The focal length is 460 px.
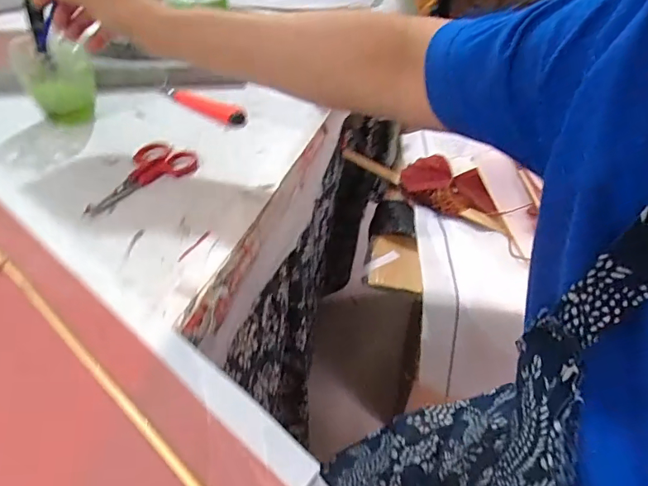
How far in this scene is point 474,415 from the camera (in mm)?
461

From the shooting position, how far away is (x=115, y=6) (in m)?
0.396

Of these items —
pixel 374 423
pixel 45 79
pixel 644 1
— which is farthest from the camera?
pixel 374 423

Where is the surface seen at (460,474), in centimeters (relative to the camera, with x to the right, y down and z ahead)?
(11.7, 19.9, 39.6)

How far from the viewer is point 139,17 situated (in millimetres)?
401

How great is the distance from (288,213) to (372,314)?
925mm

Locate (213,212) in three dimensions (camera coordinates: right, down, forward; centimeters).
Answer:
(-10.0, -2.7, 41.8)

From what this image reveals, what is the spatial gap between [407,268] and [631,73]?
0.472 meters

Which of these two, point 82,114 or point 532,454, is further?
point 82,114

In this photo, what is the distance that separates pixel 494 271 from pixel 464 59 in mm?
412

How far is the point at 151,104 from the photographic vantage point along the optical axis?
1.850ft

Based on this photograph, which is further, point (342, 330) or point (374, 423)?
point (342, 330)

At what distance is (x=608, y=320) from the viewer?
237 millimetres

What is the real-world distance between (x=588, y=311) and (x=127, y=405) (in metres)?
0.263

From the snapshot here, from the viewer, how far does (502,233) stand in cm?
72.4

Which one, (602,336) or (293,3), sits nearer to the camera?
(602,336)

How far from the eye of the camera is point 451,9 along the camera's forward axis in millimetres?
2193

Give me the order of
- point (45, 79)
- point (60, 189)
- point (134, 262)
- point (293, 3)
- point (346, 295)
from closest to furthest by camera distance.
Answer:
point (134, 262) < point (60, 189) < point (45, 79) < point (293, 3) < point (346, 295)

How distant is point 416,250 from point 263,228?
0.351 m

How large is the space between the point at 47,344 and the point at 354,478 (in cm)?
32.7

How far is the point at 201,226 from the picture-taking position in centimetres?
40.5

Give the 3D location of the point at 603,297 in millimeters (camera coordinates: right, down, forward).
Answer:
(144, 28, 237)

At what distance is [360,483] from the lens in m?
0.471
